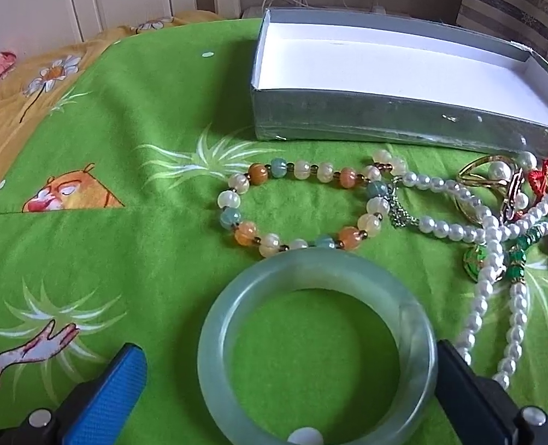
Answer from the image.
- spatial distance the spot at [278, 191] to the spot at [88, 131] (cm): 15
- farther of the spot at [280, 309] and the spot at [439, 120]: spot at [439, 120]
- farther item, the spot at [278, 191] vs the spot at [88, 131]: spot at [88, 131]
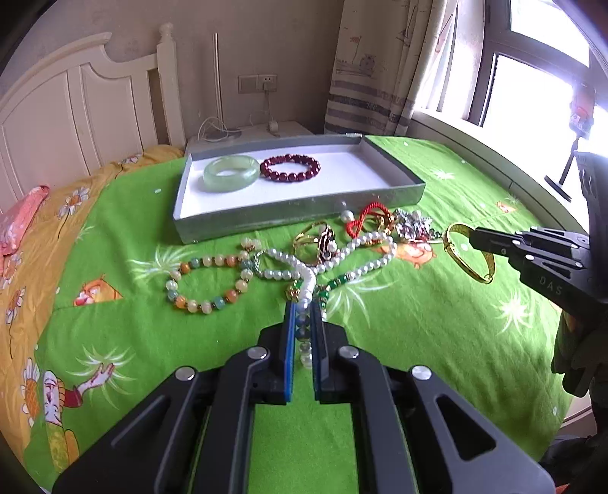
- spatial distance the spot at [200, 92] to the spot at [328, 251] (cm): 100
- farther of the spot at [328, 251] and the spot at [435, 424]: spot at [328, 251]
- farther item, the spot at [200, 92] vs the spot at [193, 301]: spot at [200, 92]
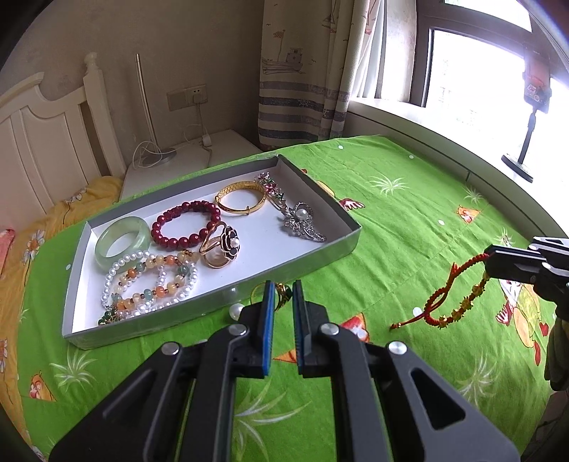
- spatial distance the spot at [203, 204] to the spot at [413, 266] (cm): 24
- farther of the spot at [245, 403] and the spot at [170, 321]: spot at [170, 321]
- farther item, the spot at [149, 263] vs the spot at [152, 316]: spot at [149, 263]
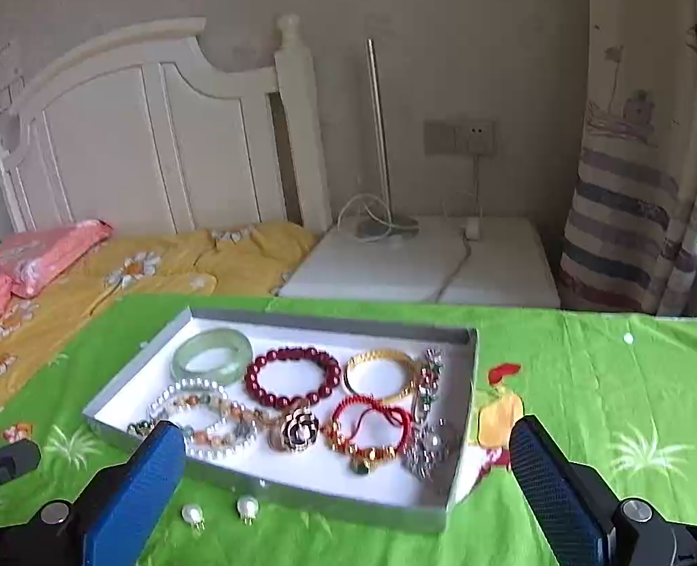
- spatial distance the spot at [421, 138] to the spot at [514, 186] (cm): 26
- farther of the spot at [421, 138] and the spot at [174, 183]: spot at [174, 183]
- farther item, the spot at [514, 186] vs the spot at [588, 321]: spot at [514, 186]
